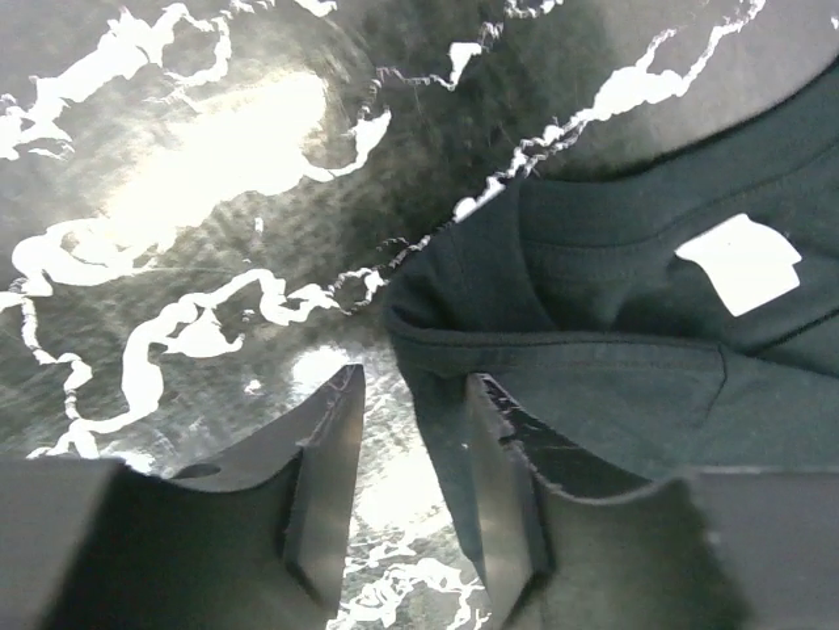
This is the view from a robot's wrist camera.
Is the gripper's aim off the black cloth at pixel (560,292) by no more than 3 cm? True or false?
Answer: False.
From the fingertips, how far forward (along the gripper axis) is the black cloth?
Answer: 3.2 cm.
What's the forward offset of the white label from the fingertips along the tool axis?
Answer: 4.4 cm.
Would you need to slide right to line up with the white label? True or false?
Answer: True.
